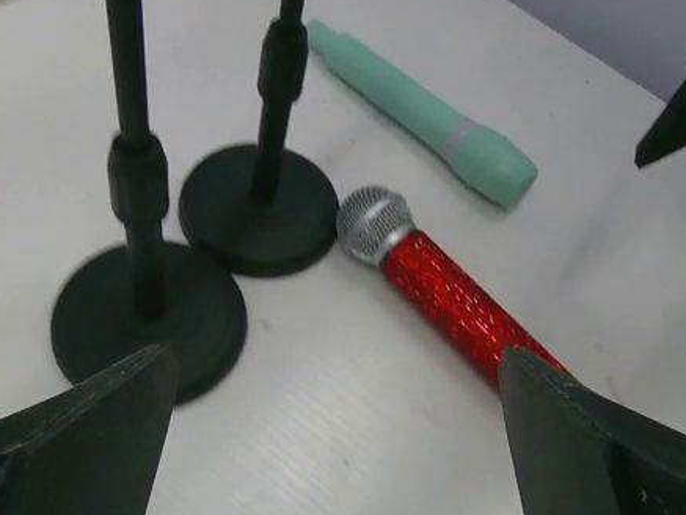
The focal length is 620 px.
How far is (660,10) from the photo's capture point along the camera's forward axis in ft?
2.006

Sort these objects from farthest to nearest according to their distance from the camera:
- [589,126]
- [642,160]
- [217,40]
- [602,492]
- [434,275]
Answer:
[589,126] → [217,40] → [434,275] → [642,160] → [602,492]

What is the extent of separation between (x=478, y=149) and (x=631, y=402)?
209mm

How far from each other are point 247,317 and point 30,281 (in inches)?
5.07

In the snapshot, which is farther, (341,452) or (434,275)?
(434,275)

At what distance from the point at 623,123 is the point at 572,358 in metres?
0.283

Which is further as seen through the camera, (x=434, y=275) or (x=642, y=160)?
(x=434, y=275)

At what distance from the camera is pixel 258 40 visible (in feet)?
1.771

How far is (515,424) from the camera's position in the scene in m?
0.133

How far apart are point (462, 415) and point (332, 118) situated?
259mm

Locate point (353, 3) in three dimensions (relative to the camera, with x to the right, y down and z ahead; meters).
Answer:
(0.011, -0.244, 0.602)

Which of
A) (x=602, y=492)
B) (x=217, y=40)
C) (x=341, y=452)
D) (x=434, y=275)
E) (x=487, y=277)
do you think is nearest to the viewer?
(x=602, y=492)

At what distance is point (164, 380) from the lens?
14.4 centimetres

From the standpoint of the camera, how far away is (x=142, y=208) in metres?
0.266

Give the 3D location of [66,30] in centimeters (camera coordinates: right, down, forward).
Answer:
(-21.8, -17.9, 49.8)

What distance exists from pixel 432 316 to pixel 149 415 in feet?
0.887

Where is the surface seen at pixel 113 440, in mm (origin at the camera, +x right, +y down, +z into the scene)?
(-43, 34, 114)

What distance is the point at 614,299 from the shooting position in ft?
1.485

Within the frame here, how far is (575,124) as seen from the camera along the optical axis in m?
0.564

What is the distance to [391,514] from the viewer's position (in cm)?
33.0

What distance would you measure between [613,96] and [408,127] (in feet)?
0.798

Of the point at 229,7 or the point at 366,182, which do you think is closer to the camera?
the point at 366,182

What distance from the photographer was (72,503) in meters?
0.098
